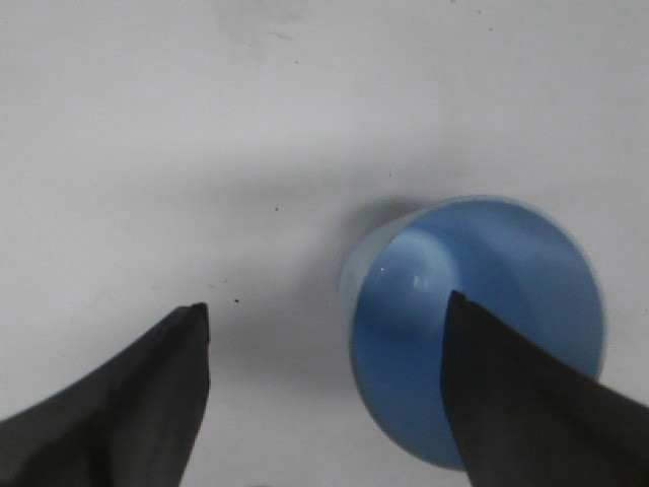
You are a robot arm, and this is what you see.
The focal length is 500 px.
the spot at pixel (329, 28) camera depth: 8.4 inches.
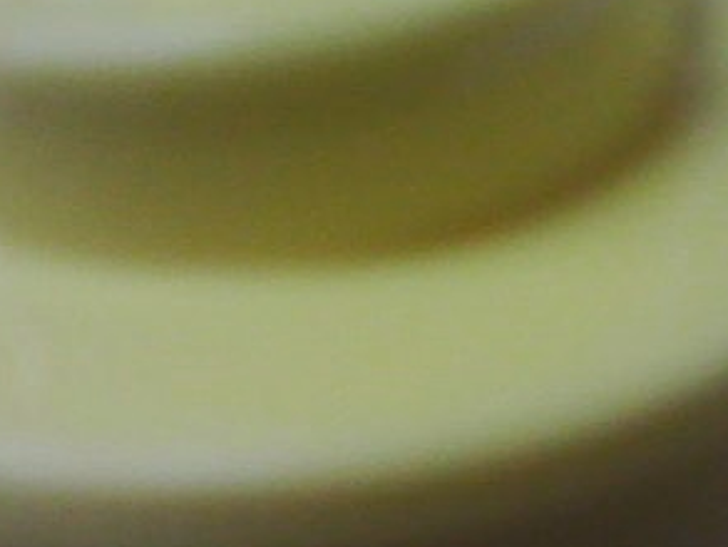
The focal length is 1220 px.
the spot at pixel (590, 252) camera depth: 3.7 inches.
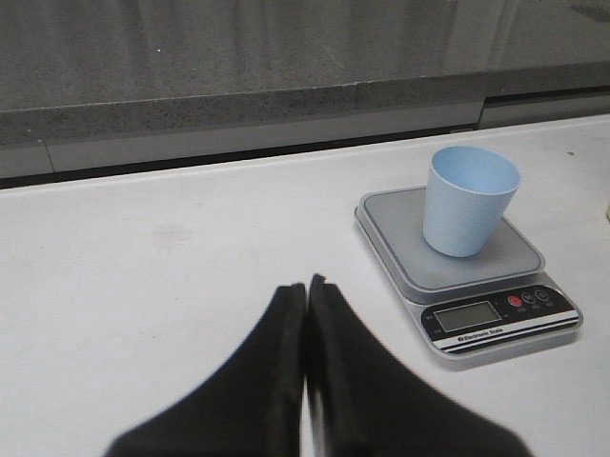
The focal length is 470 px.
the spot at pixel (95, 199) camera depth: 21.2 inches.
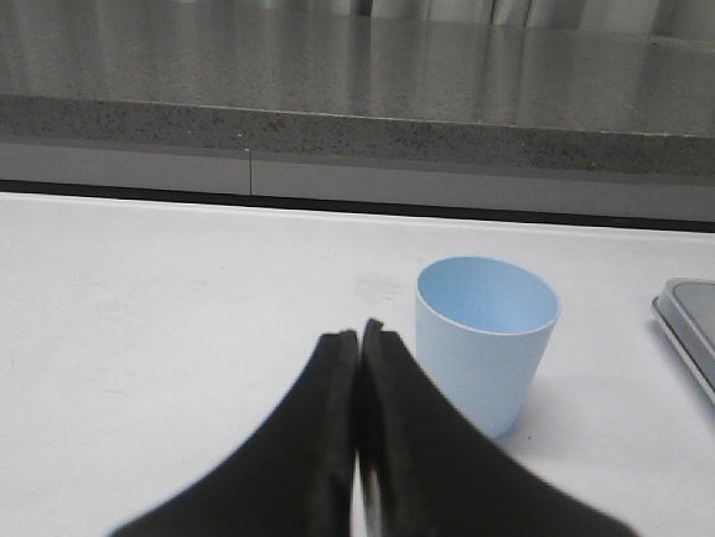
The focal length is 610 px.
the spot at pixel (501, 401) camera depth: 12.8 inches.
